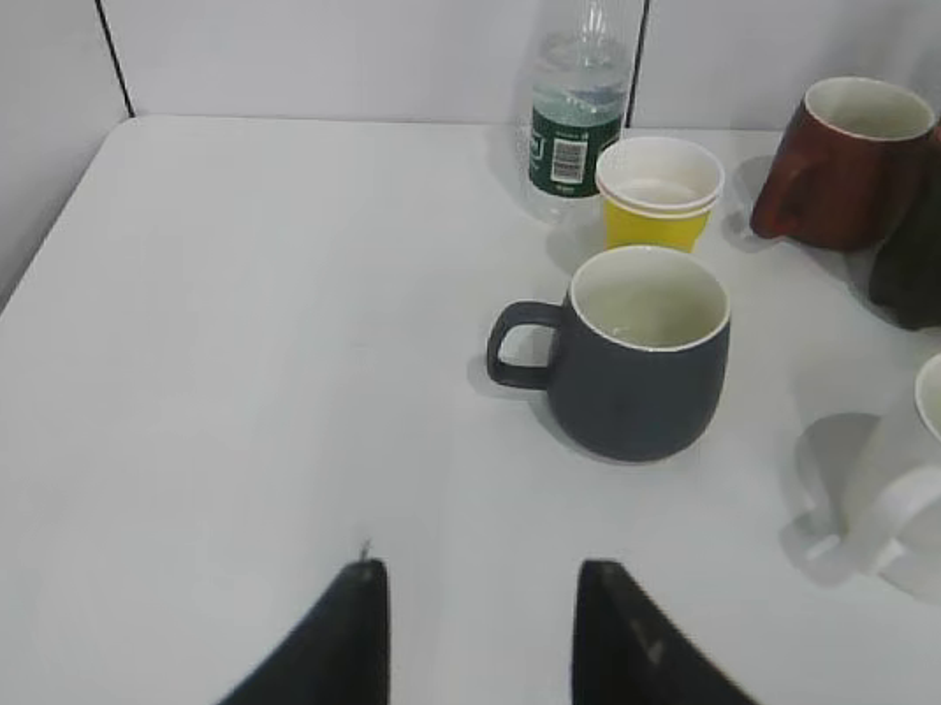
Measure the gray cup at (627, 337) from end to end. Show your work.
True span ~ 10.7 cm
Opposite edges: (561, 426), (690, 256)
Span in pixels = sqrt((690 - 561)**2 + (426 - 256)**2) = 213 px
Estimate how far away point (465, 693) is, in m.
0.358
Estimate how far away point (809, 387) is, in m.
0.485
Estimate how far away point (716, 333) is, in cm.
39.7
